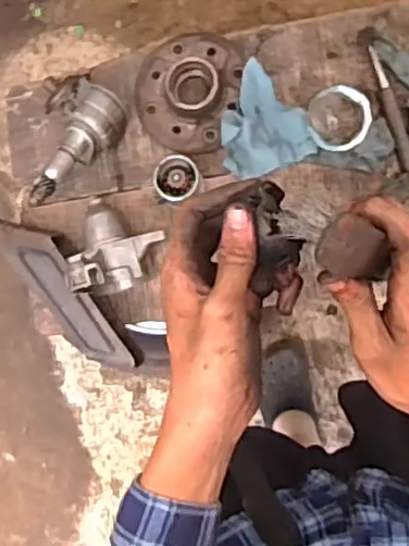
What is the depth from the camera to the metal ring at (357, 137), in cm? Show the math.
Edge pixels: (340, 84), (340, 152)
Real size across the view ≈ 8.1 cm
Size in pixels = 152 - 84 = 68 px
Focal length ≈ 700 px
Distance from the camera = focal length × real size / size in pixels = 700 × 8.1 / 68 = 83.4 cm
